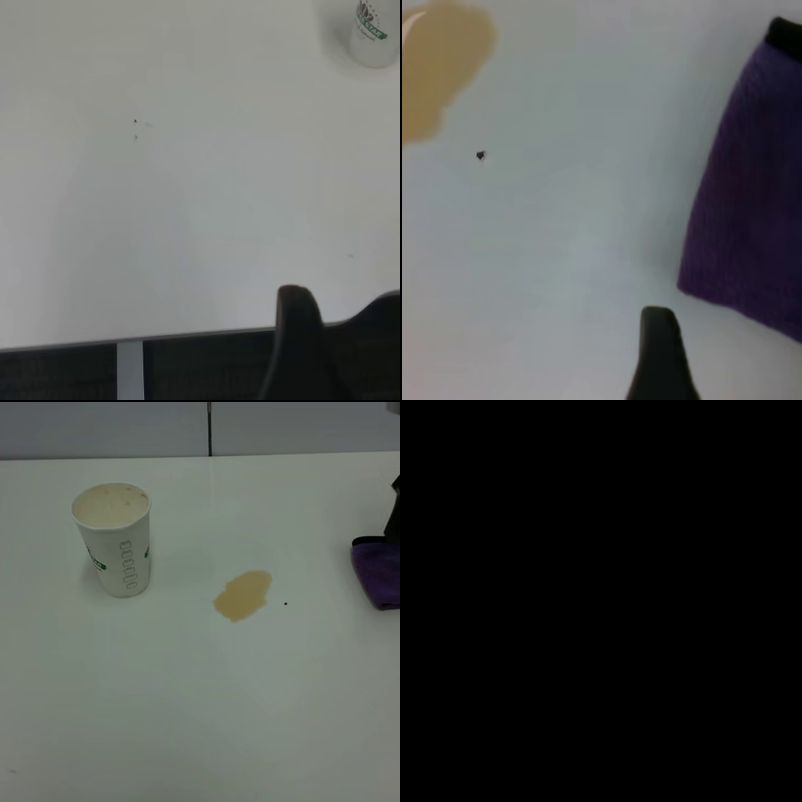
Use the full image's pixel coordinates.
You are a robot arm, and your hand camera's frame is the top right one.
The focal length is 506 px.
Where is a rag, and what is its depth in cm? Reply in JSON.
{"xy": [768, 192], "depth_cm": 20.0}
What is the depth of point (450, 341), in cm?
23.9
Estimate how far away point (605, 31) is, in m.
0.22
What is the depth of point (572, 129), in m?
0.23
